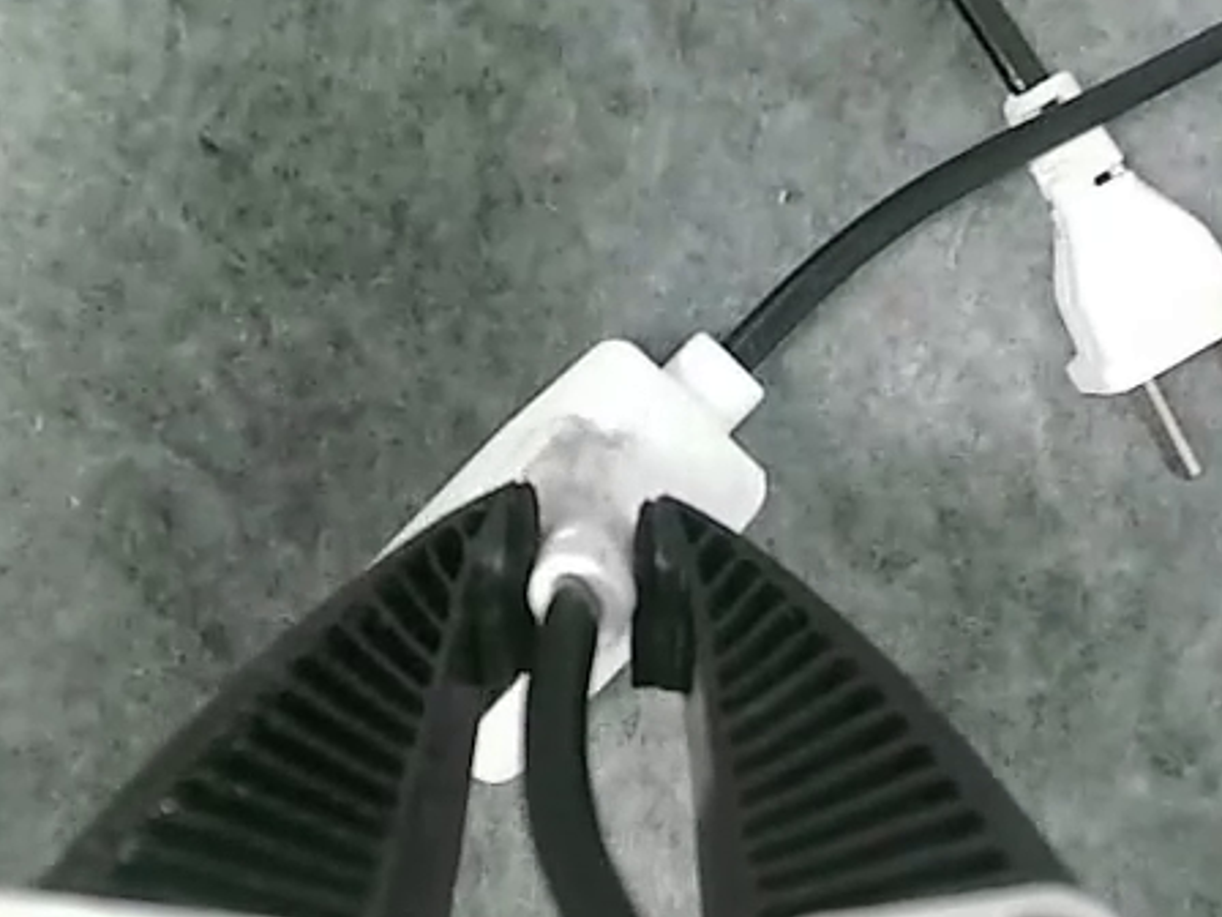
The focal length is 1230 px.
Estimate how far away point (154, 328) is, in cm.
15.7
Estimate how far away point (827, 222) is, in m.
0.160
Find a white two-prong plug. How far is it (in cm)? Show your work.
Location: (1149, 293)
Endpoints: (1076, 382), (1213, 238)
Apparent size = √((1213 − 1076)² + (382 − 238)²) = 199 px
Physical size ≈ 2.4 cm
Distance = focal length × physical size / apparent size = 1230 × 2.4 / 199 = 14.8 cm
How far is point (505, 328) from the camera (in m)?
0.159
